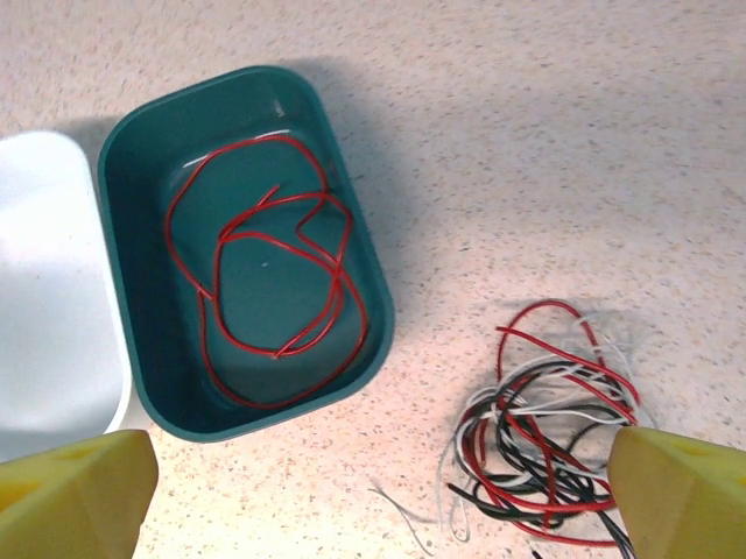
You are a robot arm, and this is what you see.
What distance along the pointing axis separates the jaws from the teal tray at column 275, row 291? About 239 mm
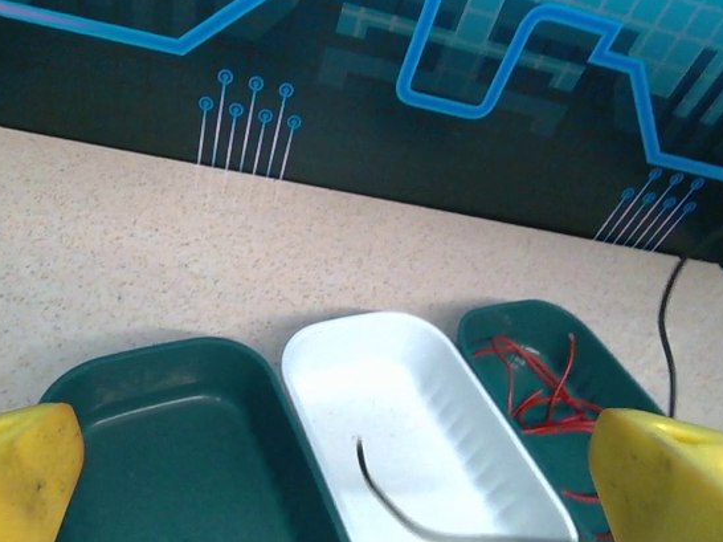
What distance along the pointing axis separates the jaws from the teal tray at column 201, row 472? About 195 mm
